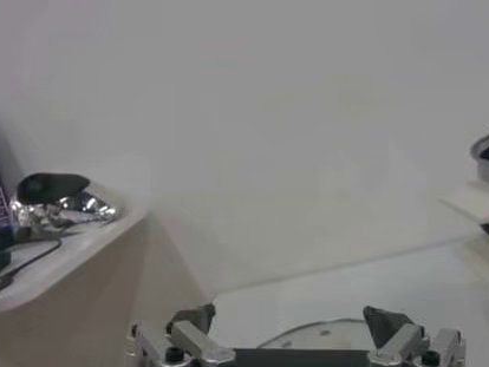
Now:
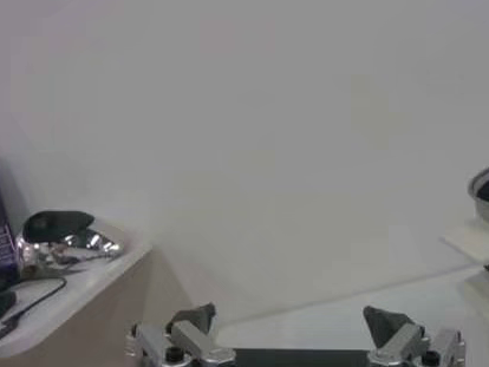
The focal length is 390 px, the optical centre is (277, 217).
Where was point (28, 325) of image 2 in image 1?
[24, 281]
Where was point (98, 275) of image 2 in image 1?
[94, 238]
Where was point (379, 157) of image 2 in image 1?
[380, 125]
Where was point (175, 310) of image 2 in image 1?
[171, 277]
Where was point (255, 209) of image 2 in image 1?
[253, 176]
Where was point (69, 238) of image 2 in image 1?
[64, 201]
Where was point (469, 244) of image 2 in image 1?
[469, 204]
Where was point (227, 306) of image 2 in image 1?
[223, 273]
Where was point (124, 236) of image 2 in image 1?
[120, 200]
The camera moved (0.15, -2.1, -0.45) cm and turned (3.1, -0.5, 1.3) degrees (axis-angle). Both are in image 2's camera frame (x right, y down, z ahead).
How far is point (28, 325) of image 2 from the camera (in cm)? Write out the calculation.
In image 1: (24, 281)
Lens distortion: small
Without the rotation = (24, 281) rotated by (-3.1, 0.5, -1.3) degrees = (28, 308)
Shift in y = 308 − 325 = -17 px
Pixels from centre = 308 − 217 = 91 px
Depth = (focal length × move down − pixels from centre × move ahead) ÷ shift = (390 × (-2.1) − 91 × (-0.45)) ÷ (-17) = (-819 − (-40.95)) ÷ (-17) = -778.05 ÷ (-17) = 45.8 cm
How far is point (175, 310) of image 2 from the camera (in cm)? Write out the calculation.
In image 1: (171, 277)
Lens distortion: small
Without the rotation = (171, 277) rotated by (-3.1, 0.5, -1.3) degrees = (175, 301)
Shift in y = 301 − 310 = -9 px, too small to triangulate
Depth ≈ 78.5 cm
